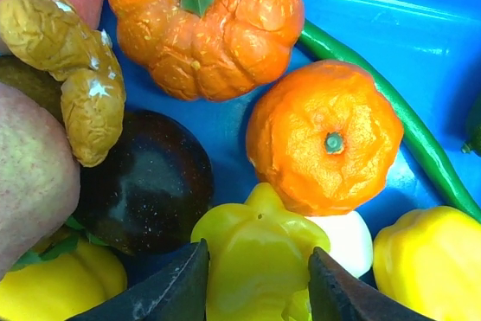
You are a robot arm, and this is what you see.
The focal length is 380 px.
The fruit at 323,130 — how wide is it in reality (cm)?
6.3cm
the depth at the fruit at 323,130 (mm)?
152mm
